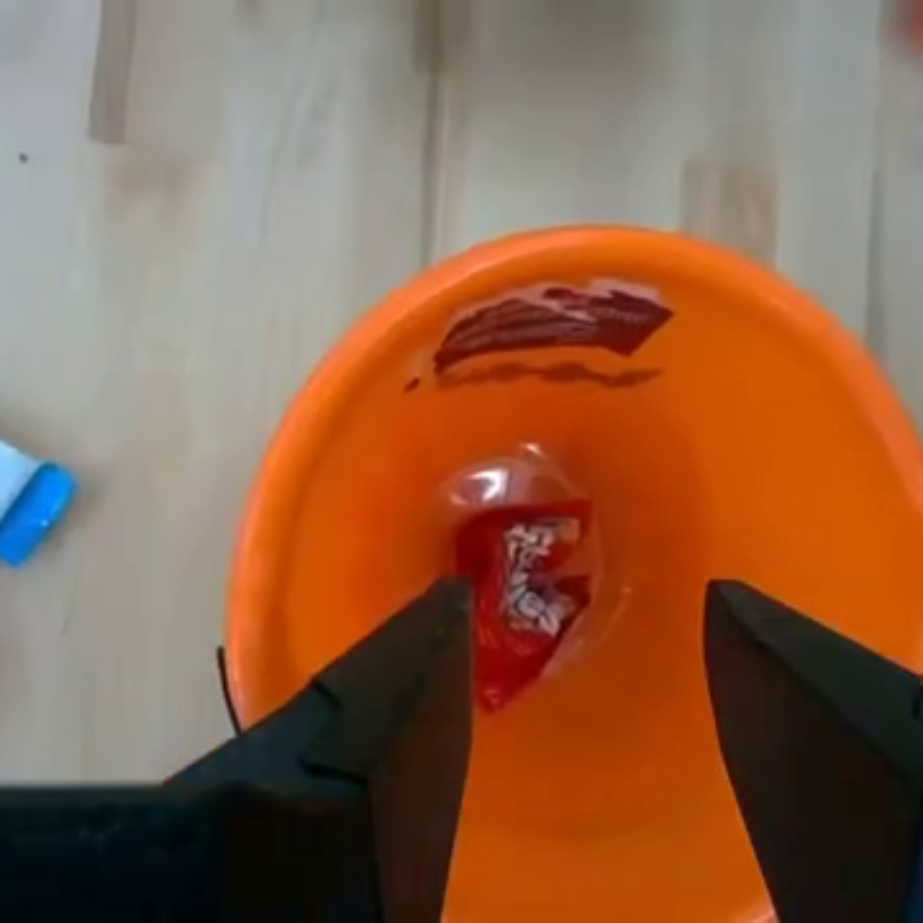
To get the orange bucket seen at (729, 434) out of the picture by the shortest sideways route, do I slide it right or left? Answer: Right.
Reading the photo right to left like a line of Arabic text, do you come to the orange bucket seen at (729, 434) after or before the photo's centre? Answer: Before.
